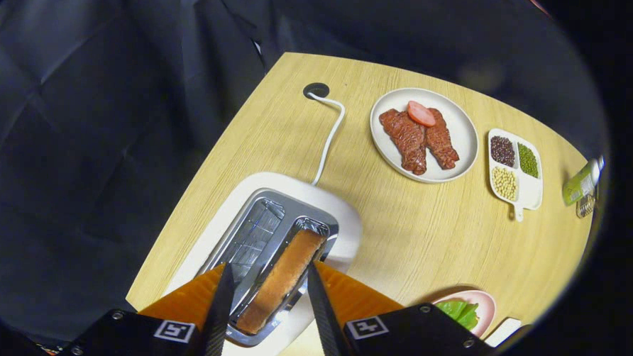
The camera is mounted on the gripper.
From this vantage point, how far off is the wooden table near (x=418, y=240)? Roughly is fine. 0.32 m
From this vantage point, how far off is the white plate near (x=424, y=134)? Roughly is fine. 0.36 m
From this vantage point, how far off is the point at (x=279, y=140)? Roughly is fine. 0.43 m
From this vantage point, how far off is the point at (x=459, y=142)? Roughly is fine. 0.37 m
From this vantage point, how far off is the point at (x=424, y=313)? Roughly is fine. 0.07 m
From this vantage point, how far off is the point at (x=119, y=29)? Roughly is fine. 0.33 m
